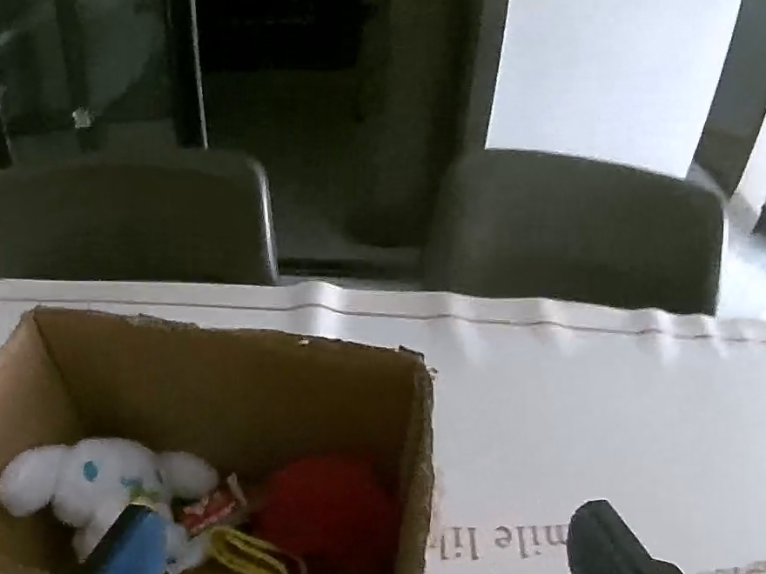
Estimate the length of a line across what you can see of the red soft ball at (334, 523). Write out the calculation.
Physical size ≈ 6.5 cm
Opposite edges: (303, 560), (375, 475)
Size in the image = sqrt((375 - 303)^2 + (560 - 475)^2) = 111 px
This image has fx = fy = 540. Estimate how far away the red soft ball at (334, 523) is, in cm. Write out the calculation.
Depth = focal length * physical size / size in the image = 540 * 6.5 / 111 = 31.6 cm
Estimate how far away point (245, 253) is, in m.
0.515
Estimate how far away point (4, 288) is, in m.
0.514
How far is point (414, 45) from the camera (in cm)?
127.0
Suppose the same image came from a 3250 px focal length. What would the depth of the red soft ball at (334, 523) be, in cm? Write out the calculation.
Depth = focal length * physical size / size in the image = 3250 * 6.5 / 111 = 190.3 cm
